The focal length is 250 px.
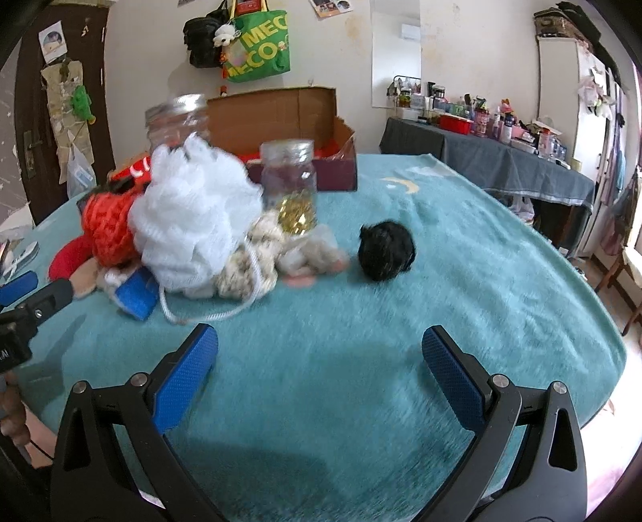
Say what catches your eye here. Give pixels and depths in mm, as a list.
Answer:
- white puff [193,217]: 111 mm
- black fuzzy ball [385,253]: 141 mm

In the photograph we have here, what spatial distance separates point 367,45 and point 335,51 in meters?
0.188

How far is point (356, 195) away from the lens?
0.934 feet

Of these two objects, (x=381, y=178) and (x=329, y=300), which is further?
(x=381, y=178)

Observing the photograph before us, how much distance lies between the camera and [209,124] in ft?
1.475

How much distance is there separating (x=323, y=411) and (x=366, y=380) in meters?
0.025

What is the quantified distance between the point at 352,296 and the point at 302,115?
44.3 centimetres

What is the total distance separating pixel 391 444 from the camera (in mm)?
75

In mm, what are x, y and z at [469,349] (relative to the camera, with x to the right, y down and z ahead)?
(81, 50, 109)

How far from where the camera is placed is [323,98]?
1.418 ft

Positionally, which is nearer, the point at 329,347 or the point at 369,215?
the point at 329,347

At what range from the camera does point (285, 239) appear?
17.0 cm

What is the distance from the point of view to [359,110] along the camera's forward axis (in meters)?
1.199

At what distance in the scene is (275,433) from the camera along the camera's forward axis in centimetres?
8.1

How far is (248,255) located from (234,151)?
0.447 meters

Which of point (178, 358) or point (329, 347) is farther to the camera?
point (329, 347)

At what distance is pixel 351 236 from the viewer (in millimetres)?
206

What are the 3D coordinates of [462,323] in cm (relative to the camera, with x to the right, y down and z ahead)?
(8.4, 3.9, 12.4)
